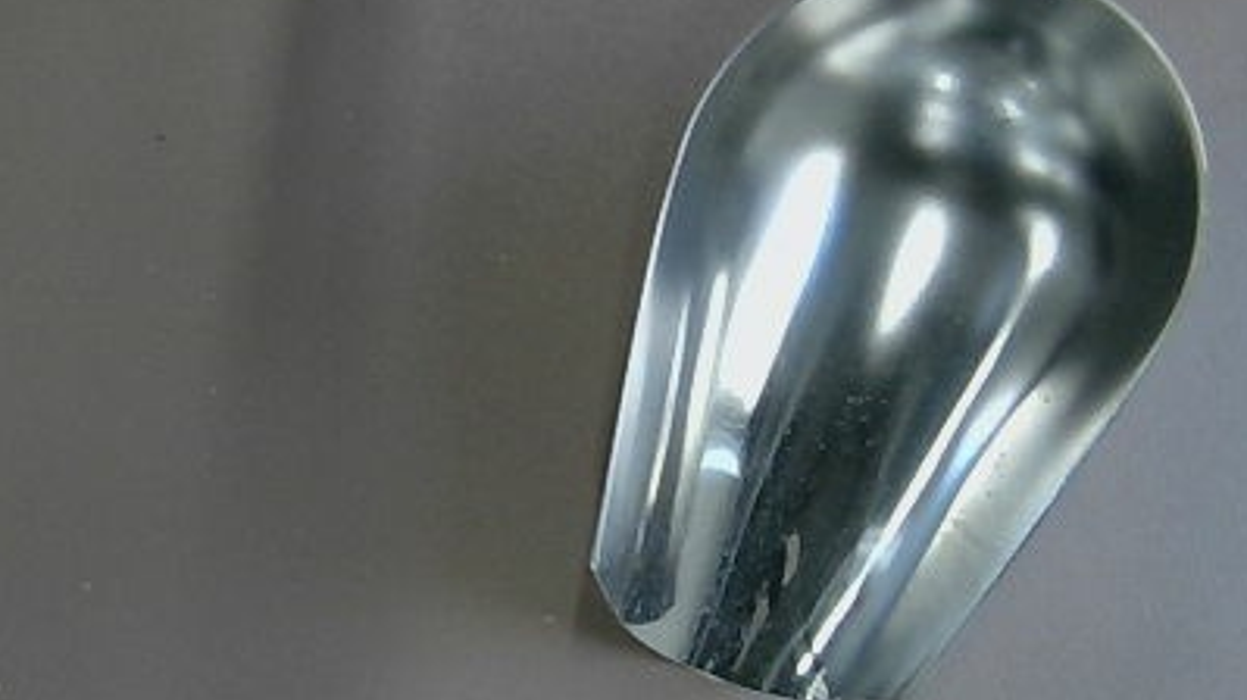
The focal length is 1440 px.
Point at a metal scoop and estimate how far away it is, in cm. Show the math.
Location: (892, 354)
Edges: (686, 135), (1188, 268)
Size in the image = √((1188 - 686)² + (268 - 135)²) = 519 px
True size ≈ 9.5 cm
Depth = focal length × true size / size in the image = 1440 × 9.5 / 519 = 26.4 cm
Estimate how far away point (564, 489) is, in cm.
30.8
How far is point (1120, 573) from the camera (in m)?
0.306
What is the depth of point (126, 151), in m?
0.311
